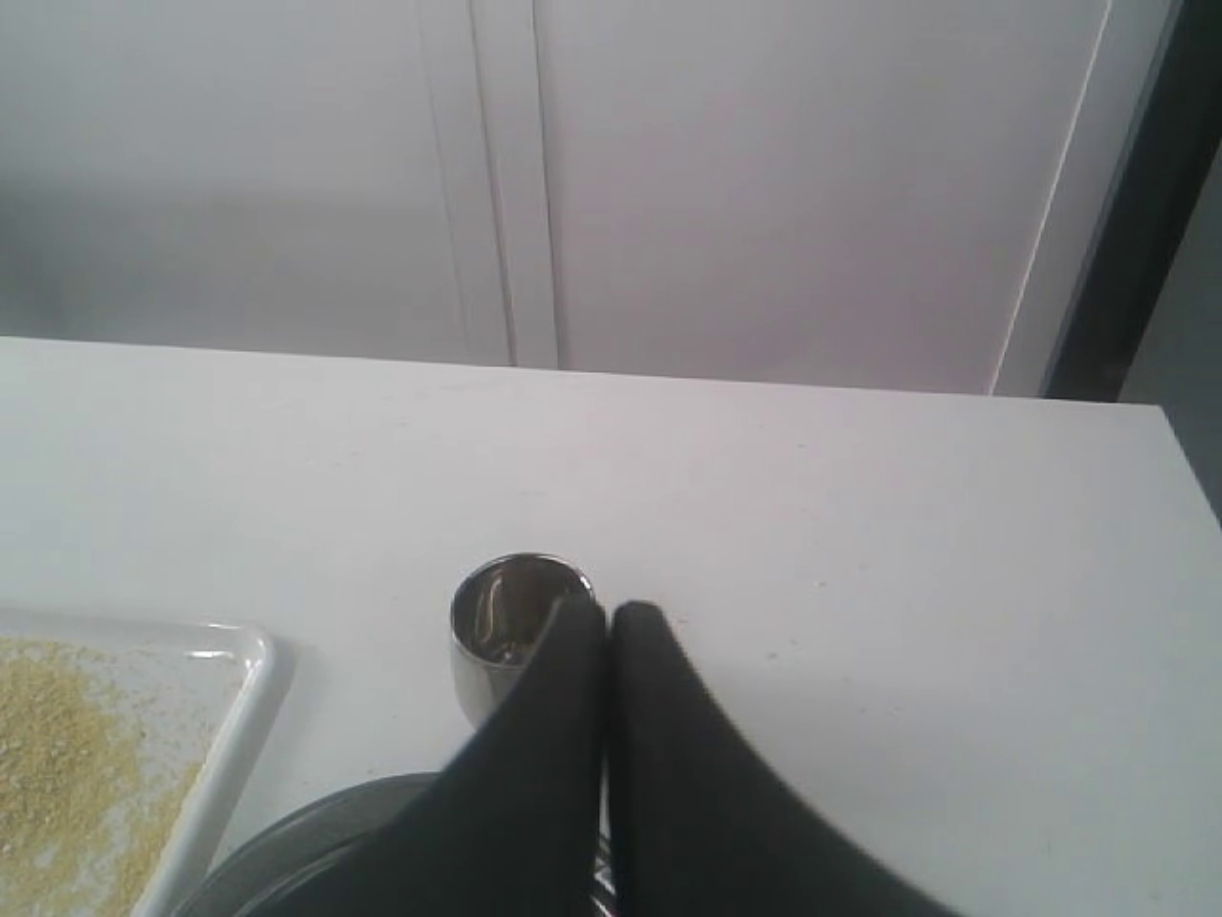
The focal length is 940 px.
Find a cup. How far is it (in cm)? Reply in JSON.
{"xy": [493, 629], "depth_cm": 48.0}
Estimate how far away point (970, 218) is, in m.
1.046
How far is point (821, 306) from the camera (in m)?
1.145
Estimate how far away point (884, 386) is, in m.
1.207
